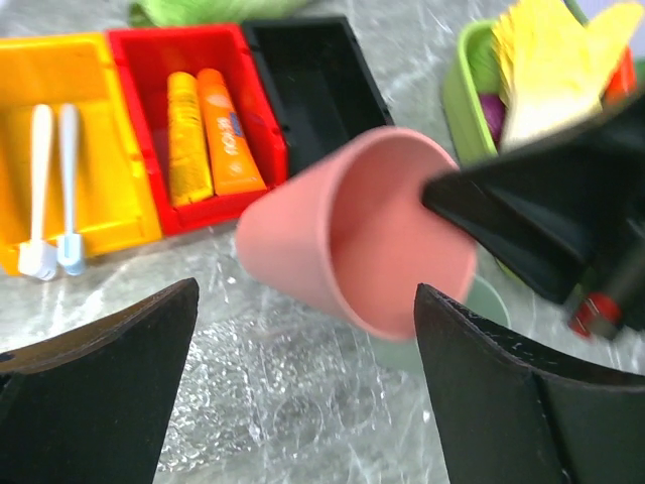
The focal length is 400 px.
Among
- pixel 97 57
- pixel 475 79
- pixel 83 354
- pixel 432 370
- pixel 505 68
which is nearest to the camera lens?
pixel 83 354

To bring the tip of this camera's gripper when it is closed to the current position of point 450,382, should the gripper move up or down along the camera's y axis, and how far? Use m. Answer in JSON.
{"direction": "down", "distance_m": 0.020}

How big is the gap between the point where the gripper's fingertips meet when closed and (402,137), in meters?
0.07

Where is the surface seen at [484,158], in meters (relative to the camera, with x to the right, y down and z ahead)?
(0.068, -0.036, 0.163)

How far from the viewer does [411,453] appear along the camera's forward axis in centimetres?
39.4

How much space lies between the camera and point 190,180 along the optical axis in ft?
1.19

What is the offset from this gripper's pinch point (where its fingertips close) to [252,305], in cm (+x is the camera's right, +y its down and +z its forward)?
(-6.2, 4.2, 23.9)

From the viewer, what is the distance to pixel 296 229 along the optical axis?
0.525 feet

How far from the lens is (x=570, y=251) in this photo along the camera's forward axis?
0.14 meters

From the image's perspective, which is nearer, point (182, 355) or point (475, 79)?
point (182, 355)

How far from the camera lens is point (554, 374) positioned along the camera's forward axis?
0.220ft

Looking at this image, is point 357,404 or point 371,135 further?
point 357,404

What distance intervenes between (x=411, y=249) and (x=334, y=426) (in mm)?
247

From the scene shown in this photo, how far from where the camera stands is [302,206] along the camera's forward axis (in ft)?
0.52

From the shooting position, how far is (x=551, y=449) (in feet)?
0.20

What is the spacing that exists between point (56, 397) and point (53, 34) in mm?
474

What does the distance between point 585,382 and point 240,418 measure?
0.34 meters

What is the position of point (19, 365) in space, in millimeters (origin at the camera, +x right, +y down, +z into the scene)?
(-55, 22, 71)

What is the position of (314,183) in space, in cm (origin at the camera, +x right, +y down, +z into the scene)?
(-0.2, -2.4, 15.6)

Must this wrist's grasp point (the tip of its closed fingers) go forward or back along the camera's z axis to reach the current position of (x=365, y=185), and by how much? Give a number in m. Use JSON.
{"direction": "forward", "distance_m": 0.057}

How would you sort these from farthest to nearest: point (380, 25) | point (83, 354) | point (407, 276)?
point (380, 25) > point (407, 276) > point (83, 354)

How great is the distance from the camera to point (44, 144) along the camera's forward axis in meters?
0.35

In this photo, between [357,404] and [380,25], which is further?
[380,25]

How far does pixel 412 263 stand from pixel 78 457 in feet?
0.53

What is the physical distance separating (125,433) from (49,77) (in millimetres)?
375

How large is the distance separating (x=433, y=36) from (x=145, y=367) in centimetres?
61.2

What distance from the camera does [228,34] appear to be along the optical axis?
0.38 meters
